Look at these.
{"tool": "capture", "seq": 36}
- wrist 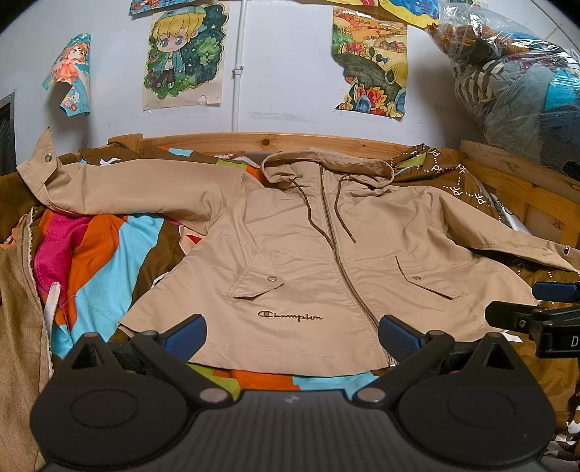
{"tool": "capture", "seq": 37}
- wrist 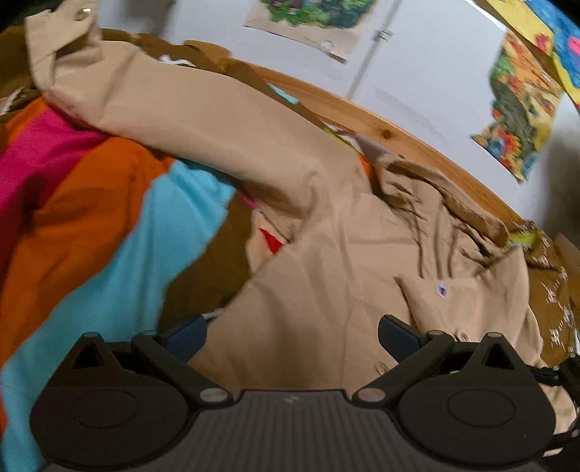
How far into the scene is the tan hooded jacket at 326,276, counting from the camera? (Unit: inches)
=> 10.8 in
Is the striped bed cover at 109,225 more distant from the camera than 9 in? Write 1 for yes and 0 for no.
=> 0
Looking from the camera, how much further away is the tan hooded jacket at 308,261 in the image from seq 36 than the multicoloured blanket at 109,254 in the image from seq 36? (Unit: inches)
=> 6.9 in
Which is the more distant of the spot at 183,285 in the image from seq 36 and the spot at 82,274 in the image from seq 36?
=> the spot at 183,285 in the image from seq 36
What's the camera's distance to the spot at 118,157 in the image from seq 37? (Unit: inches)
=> 5.7 in
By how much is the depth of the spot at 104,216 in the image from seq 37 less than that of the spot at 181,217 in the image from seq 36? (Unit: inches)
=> 13.6 in
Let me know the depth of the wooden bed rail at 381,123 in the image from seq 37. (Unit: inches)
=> 19.6 in
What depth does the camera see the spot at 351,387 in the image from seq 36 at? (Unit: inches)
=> 9.4 in
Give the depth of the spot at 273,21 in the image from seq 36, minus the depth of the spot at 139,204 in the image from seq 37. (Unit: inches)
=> 17.6 in
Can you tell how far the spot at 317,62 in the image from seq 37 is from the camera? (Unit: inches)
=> 19.7 in
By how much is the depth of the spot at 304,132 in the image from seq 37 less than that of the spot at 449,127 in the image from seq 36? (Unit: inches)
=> 17.2 in
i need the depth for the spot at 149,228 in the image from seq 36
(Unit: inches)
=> 15.6 in
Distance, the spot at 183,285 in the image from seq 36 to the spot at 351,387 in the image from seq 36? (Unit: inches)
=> 9.8 in
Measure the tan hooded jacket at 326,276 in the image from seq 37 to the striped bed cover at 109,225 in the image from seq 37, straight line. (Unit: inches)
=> 8.2 in
